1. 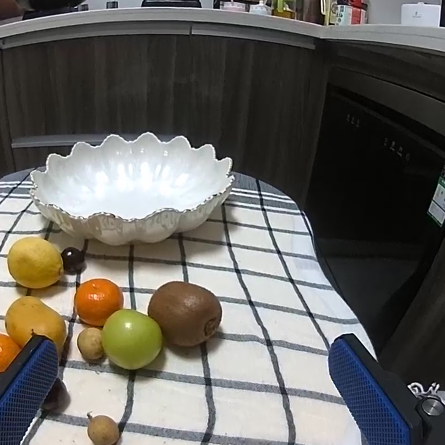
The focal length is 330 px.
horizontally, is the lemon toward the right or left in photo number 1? Left.
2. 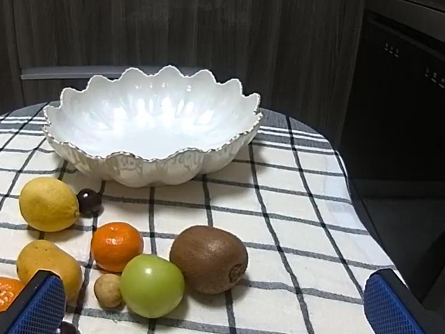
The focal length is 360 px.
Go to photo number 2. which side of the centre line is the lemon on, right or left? Left.
